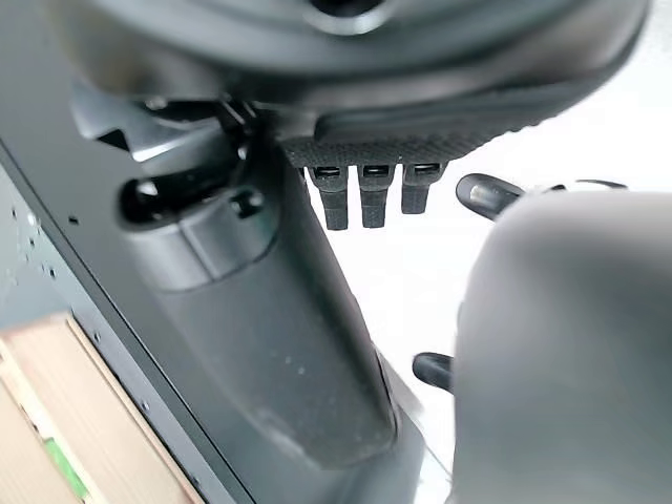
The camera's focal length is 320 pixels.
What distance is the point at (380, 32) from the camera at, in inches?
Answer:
1.6
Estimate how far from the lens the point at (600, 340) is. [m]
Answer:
0.078
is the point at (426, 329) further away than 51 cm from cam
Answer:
yep
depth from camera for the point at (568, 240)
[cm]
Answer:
10.0
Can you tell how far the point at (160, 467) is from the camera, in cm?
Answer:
31.3
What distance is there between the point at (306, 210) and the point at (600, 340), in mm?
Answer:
78
